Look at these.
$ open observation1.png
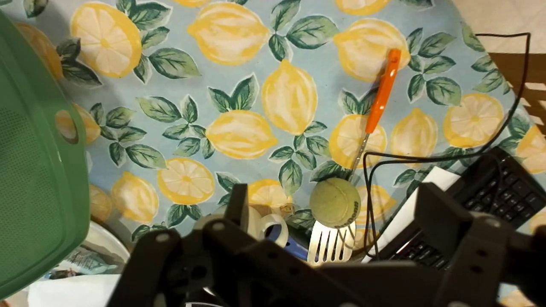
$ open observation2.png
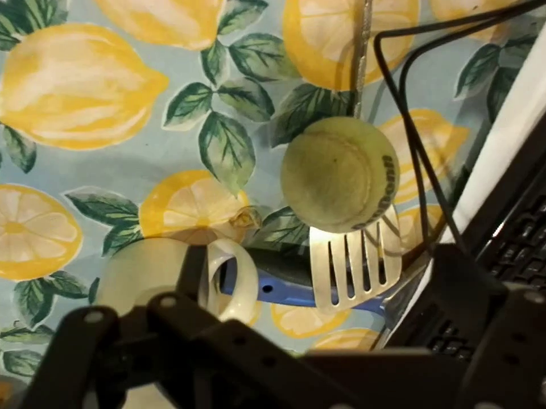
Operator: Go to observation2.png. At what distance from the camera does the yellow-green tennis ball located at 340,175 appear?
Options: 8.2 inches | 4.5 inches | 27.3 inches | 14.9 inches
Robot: 8.2 inches
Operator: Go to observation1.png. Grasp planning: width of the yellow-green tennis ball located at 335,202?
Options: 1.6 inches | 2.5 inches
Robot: 2.5 inches
